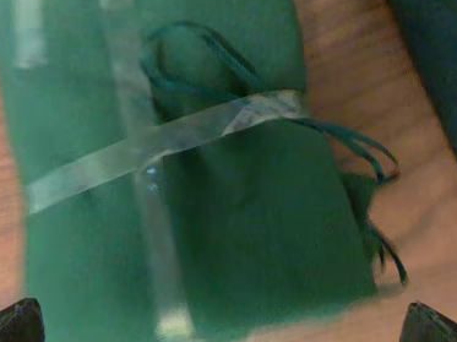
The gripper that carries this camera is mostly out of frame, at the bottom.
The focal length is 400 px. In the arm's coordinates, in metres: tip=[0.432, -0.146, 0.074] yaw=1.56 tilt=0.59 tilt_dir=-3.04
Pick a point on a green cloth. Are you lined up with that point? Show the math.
Green cloth: at (276, 247)
Where the gripper would land: (231, 307)
Offset right in the image: about 0.016 m
Offset up in the image: about 0.021 m
Image right, in the arm's axes = (cos(yaw), sin(yaw)) = (cos(1.56), sin(1.56)) = (0.011, 1.000)
Image up, in the arm's axes = (-sin(yaw), cos(yaw)) = (-1.000, 0.011)
Move = offset right * image right + offset up * image up = 0.016 * (0.011, 1.000) + 0.021 * (-1.000, 0.011) = (-0.021, 0.016) m
Target = tip + move = (0.432, -0.146) + (-0.021, 0.016) = (0.411, -0.130) m
Distance to move = sqrt((-0.021)^2 + 0.016^2) = 0.026 m
Lined up (within 0.02 m)? 0.026 >= 0.02, so no
